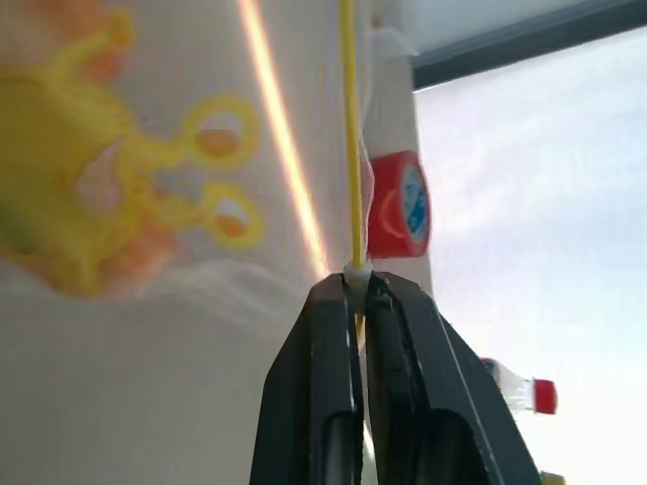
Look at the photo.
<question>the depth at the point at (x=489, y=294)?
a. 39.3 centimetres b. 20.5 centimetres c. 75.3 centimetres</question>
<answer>c</answer>
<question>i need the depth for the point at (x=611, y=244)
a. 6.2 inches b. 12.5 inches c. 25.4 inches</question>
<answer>c</answer>
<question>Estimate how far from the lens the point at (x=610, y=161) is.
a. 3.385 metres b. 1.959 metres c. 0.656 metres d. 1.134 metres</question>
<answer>c</answer>
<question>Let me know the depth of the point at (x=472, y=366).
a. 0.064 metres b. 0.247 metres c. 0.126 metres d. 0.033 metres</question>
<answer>a</answer>
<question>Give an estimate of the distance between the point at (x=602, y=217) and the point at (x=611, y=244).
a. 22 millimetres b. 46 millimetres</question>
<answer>b</answer>
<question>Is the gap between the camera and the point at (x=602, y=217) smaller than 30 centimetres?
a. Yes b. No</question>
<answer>b</answer>
